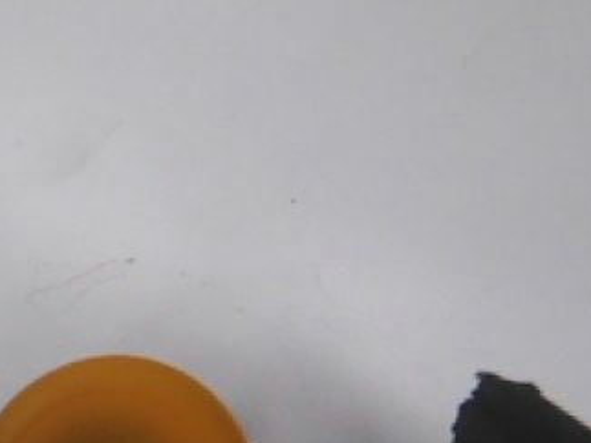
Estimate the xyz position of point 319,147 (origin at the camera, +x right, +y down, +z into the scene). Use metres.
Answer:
(0.005, -0.017, 0.209)

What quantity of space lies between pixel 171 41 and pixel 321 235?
0.194 ft

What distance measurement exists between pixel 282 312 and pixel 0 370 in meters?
0.063

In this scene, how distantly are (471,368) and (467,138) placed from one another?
5.3 cm

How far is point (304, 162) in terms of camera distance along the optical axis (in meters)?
0.207

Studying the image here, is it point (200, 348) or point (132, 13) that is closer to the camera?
point (200, 348)

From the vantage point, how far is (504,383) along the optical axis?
0.122 m

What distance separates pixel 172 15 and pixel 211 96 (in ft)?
0.075

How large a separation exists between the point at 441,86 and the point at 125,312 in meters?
0.090

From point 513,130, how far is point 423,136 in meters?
0.020

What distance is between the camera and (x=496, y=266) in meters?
0.204

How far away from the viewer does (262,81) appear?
0.212 m

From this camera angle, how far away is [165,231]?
0.657 feet

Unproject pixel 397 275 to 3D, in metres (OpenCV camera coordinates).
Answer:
(0.023, 0.012, 0.202)

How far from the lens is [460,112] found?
0.214 metres

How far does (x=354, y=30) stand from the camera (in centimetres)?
21.7

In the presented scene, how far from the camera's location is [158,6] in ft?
0.706

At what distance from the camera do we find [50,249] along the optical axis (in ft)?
0.646

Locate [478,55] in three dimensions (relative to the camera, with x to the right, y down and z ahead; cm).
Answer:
(4.3, -3.9, 21.8)
